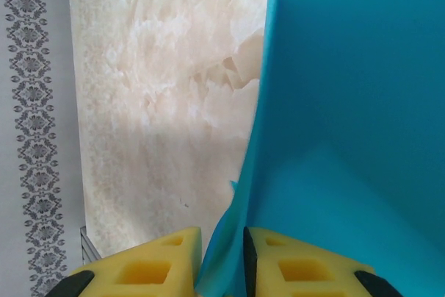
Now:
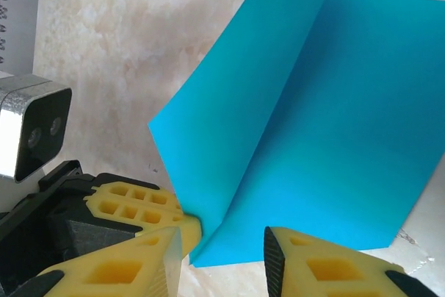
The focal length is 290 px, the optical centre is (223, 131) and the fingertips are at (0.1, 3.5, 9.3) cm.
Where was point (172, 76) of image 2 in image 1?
[186, 107]
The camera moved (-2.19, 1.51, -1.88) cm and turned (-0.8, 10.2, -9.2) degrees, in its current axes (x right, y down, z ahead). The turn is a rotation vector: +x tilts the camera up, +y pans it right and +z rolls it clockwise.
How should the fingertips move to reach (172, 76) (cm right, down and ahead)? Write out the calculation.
Match in image 1: (186, 107)
Lens distortion: small
Corrected for the turn = (186, 107) rotated by (0.8, -10.2, 9.2) degrees = (137, 92)
Shift in x = 137 - 172 = -35 px
Pixels from centre = 137 - 223 = -86 px
Depth = (focal length * move right - pixels from centre * move ahead) / shift = (290 * (-2.19) - (-86) * (-1.88)) / (-35) = (-635.1 - 161.68) / (-35) = -796.78 / (-35) = 22.8 cm
Right of the camera = (x - centre x) * depth / focal length = (172 - 223) * 22.8 / 290 = -4.0 cm
Down from the camera = (y - centre y) * depth / focal length = (76 - 131) * 22.8 / 290 = -4.3 cm
From the fingertips = (right, down, depth) - fingertips = (-4.0, -4.3, 22.8) - (0.1, 3.5, 9.3) = (-4.1, -7.8, 13.5) cm
Between the fingers? no
